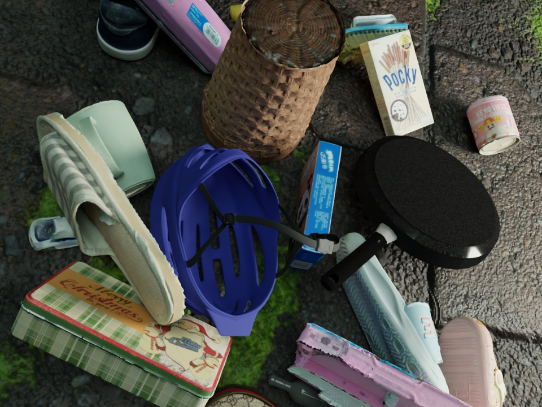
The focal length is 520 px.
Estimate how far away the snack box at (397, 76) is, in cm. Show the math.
Edges: (383, 36), (411, 132)
Actual span across the line of sight ≈ 15.3 cm
Span in pixels = sqrt((411 - 383)^2 + (132 - 36)^2) = 100 px
Depth = focal length * actual span / span in pixels = 520 * 15.3 / 100 = 79.6 cm
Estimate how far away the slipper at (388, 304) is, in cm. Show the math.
Edges: (345, 235), (446, 393)
Actual span across the line of sight ≈ 23.7 cm
Span in pixels = sqrt((446 - 345)^2 + (393 - 235)^2) = 188 px
Depth = focal length * actual span / span in pixels = 520 * 23.7 / 188 = 65.6 cm
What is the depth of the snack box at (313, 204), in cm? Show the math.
Edges: (324, 141), (305, 270)
Actual span across the line of sight ≈ 17.0 cm
Span in pixels = sqrt((324 - 305)^2 + (270 - 141)^2) = 130 px
Depth = focal length * actual span / span in pixels = 520 * 17.0 / 130 = 68.0 cm
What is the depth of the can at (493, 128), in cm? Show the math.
Edges: (484, 97), (502, 152)
Actual span across the line of sight ≈ 9.3 cm
Span in pixels = sqrt((502 - 484)^2 + (152 - 97)^2) = 58 px
Depth = focal length * actual span / span in pixels = 520 * 9.3 / 58 = 83.4 cm
